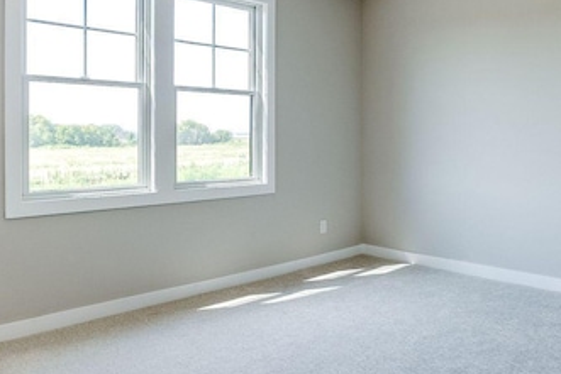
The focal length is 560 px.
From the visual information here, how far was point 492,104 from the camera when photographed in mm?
4425

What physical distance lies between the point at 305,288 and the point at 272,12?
229 cm

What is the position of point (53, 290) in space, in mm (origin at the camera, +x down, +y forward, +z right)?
(618, 3666, -1376)

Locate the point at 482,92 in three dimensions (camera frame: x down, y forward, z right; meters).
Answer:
(-0.80, 4.48, 1.70)

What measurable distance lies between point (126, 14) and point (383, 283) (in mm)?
2800

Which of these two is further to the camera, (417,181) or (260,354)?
(417,181)

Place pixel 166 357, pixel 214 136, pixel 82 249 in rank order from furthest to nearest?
1. pixel 214 136
2. pixel 82 249
3. pixel 166 357

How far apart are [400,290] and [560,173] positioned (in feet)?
4.93

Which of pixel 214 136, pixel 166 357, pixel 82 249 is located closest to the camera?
pixel 166 357

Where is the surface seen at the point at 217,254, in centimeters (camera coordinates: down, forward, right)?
(51, 446, -47)

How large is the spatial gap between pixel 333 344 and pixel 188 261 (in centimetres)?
148

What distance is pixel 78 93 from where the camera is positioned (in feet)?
12.2

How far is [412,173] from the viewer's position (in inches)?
201

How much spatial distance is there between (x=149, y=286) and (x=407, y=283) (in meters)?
1.96

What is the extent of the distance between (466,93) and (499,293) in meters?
1.66

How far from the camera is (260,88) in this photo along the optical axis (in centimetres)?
470

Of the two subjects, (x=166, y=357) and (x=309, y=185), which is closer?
(x=166, y=357)

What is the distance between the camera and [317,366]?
9.67 ft

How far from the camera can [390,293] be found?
420 centimetres

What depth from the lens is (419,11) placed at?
16.0 feet

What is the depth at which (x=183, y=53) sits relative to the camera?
423cm

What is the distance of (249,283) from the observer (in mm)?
4611

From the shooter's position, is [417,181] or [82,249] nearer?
[82,249]
